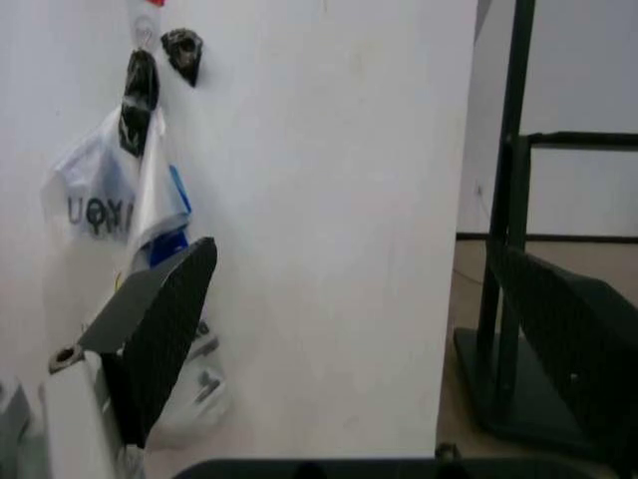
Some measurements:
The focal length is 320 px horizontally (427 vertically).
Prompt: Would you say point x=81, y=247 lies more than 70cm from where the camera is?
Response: No

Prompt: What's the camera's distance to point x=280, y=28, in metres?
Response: About 0.490m

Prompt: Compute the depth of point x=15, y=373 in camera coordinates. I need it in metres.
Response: About 0.511m

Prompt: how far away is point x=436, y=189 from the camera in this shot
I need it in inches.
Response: About 22.0in

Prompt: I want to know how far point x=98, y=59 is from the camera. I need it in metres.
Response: About 0.463m

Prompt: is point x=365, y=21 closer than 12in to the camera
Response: No

